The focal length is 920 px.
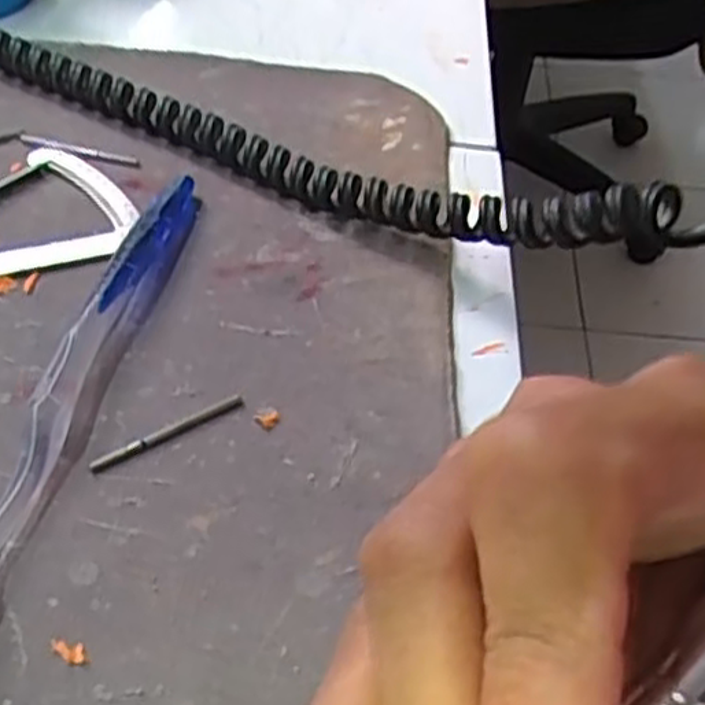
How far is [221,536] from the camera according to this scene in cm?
21.7

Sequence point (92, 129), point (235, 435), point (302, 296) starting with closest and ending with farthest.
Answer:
point (235, 435) → point (302, 296) → point (92, 129)

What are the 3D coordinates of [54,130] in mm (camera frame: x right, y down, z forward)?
(-107, -79, 326)

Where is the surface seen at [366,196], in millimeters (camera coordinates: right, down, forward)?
(4, -48, 291)

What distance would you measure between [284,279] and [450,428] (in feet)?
0.238

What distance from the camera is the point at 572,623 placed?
0.349 feet

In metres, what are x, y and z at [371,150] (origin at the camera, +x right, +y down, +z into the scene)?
(0.006, -0.073, 0.339)

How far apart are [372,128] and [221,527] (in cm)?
18.3

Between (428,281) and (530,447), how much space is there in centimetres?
17.8

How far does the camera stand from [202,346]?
0.259 meters

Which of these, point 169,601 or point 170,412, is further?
point 170,412

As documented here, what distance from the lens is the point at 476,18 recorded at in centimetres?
42.3

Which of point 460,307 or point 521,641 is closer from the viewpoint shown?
point 521,641

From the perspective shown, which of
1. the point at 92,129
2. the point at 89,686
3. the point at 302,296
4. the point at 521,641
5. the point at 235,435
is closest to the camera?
the point at 521,641

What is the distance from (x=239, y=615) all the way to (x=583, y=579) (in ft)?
0.371

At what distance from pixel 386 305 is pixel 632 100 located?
159.2 centimetres

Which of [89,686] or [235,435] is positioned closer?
[89,686]

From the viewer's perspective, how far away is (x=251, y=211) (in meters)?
0.304

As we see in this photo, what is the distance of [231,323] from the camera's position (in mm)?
266

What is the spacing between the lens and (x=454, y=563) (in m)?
0.121

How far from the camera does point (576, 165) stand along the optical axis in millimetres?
1614

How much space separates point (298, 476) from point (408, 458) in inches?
1.16

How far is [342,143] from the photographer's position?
0.342 metres
